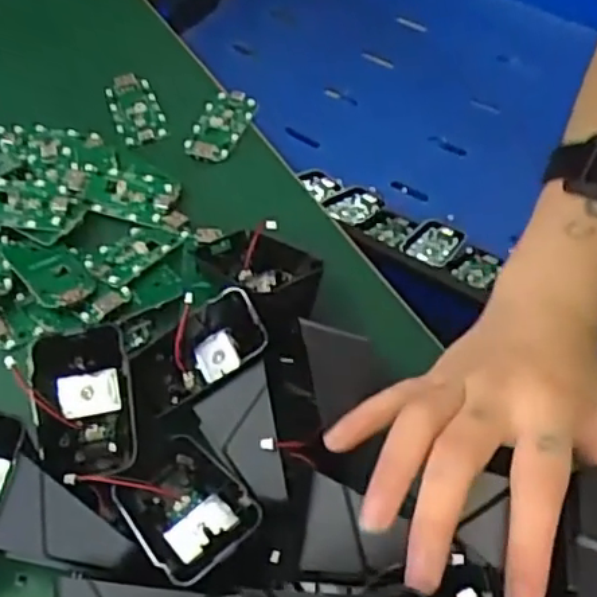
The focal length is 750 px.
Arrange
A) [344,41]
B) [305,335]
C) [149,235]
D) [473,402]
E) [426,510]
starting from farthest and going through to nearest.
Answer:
[344,41], [149,235], [305,335], [473,402], [426,510]

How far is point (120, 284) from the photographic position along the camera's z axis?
400mm

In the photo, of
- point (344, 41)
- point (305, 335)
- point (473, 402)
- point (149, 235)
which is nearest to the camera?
point (473, 402)

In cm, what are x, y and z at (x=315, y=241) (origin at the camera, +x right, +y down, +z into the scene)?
(0.9, -3.2, 42.0)

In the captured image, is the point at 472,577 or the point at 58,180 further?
the point at 58,180

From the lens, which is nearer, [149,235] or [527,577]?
[527,577]

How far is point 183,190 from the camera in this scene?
44.9cm

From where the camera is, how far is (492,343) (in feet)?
1.139

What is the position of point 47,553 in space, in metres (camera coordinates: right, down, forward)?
(-0.101, 0.102, 0.298)

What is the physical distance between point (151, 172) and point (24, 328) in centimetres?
12.2

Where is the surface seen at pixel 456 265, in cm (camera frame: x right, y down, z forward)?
(14.2, -3.0, 67.1)

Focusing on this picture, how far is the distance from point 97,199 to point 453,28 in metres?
0.612

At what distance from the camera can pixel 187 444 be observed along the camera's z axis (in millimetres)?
338

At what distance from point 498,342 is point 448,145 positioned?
50.0 centimetres

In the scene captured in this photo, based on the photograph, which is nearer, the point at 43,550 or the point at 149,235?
the point at 43,550

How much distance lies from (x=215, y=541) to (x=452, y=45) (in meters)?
0.744

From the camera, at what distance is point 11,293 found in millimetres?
405

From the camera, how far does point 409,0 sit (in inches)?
36.52

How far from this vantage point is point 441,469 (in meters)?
0.279

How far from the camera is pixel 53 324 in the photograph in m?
0.390

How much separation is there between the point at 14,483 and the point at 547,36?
79.2 cm

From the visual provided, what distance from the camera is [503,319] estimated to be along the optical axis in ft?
1.195

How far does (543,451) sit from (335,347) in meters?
0.104
